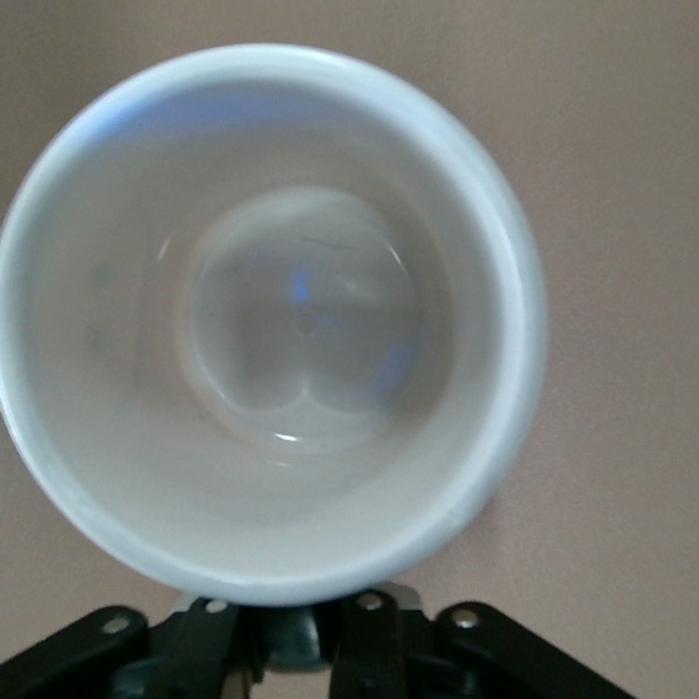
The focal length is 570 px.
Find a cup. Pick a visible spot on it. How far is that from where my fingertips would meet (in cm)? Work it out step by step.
Where the fingertips would meet: at (308, 557), depth: about 16.4 cm
Cup: at (265, 316), depth: about 17.6 cm
Forward = object depth - fingertip depth = 17.6 - 16.4 = 1.2 cm
Right of the fingertips: about -1.4 cm
Down from the fingertips: about -7.1 cm
Distance = sqrt(forward^2 + right^2 + down^2) = sqrt(1.2^2 + (-1.4)^2 + (-7.1)^2) = 7.3 cm
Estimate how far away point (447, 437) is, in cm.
12.3
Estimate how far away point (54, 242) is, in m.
0.104
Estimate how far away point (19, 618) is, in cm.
19.2
